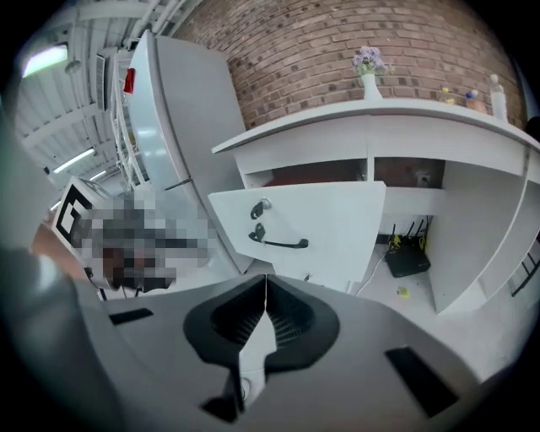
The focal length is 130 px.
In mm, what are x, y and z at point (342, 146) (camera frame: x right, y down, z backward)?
(138, -126, -201)

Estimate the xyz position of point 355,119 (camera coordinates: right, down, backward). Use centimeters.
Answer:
(15.1, -16.5, -16.5)

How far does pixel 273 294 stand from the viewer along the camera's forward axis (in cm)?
9.1

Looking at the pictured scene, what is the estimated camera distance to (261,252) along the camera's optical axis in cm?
27.0

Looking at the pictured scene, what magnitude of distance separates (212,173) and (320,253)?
0.594 m

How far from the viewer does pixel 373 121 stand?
154 millimetres

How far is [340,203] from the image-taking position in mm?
135

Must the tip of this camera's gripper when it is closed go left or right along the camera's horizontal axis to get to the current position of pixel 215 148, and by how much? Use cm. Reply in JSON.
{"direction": "left", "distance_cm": 12.3}

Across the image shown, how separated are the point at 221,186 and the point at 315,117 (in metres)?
0.568

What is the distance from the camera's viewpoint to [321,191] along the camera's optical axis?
140 mm

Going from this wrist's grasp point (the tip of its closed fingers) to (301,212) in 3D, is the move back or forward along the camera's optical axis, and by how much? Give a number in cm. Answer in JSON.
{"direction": "forward", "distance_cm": 6.1}

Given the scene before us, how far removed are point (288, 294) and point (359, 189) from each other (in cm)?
12.2

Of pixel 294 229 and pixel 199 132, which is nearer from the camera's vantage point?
pixel 294 229

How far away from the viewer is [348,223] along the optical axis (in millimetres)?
141

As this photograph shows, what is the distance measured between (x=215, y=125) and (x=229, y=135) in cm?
10.1

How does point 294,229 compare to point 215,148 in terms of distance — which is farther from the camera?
point 215,148

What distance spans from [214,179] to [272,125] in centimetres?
49.1

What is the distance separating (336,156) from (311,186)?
0.441 feet

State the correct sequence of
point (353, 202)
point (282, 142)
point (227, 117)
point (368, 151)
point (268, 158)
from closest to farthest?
1. point (353, 202)
2. point (368, 151)
3. point (282, 142)
4. point (268, 158)
5. point (227, 117)

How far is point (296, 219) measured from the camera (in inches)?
7.01

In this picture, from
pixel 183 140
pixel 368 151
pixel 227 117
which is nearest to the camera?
pixel 368 151

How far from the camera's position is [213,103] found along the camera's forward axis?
0.526 meters

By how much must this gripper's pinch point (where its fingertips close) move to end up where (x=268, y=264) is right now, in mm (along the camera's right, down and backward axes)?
(10, 289, -732)

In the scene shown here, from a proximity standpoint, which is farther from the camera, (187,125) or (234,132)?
(234,132)

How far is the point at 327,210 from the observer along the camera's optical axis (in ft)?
0.483

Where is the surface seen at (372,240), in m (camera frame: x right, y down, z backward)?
(0.132, 0.032, -0.134)

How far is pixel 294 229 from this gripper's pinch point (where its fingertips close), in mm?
100
